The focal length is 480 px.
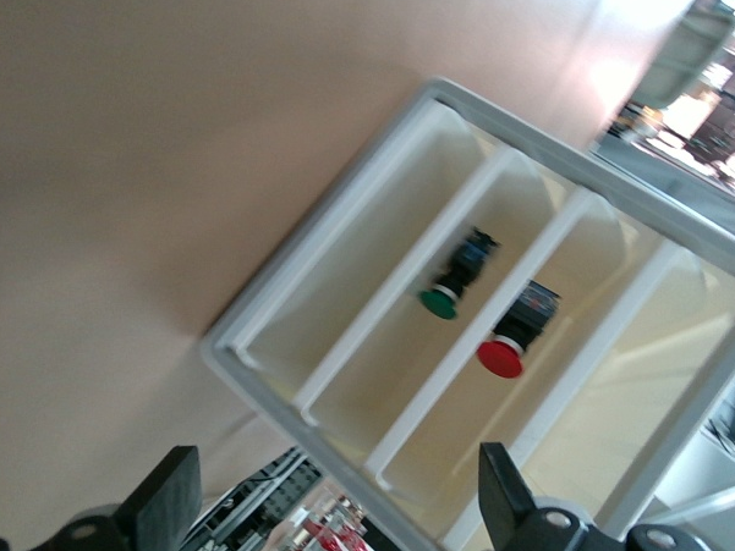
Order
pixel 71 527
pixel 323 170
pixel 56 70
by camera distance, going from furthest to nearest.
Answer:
pixel 323 170 > pixel 56 70 > pixel 71 527

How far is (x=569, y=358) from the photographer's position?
0.318 meters

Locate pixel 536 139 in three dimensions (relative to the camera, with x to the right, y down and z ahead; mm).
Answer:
(122, -98, 340)

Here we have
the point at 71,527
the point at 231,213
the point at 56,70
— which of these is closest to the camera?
the point at 71,527

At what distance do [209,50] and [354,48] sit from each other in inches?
4.09

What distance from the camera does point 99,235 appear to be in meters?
0.225

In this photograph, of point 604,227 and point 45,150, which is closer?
point 45,150

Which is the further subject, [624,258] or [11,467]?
[624,258]

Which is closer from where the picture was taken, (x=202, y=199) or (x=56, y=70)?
(x=56, y=70)

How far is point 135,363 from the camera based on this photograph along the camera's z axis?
0.312 metres

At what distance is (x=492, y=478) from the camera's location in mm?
130

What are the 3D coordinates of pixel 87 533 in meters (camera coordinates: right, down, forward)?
(-0.061, 0.056, 0.103)

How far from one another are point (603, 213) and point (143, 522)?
1.101 ft

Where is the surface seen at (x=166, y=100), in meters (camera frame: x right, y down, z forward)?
(-0.088, -0.077, 0.208)

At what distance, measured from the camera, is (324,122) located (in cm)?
30.8

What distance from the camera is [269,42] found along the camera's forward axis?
9.09 inches

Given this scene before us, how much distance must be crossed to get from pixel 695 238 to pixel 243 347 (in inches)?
12.54

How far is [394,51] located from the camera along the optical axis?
317mm

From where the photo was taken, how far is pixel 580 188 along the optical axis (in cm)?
33.4

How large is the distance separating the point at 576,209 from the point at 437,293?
0.452ft

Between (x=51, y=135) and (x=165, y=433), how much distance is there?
1.005ft

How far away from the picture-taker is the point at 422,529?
0.965 ft

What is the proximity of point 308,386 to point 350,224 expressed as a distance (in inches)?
5.02
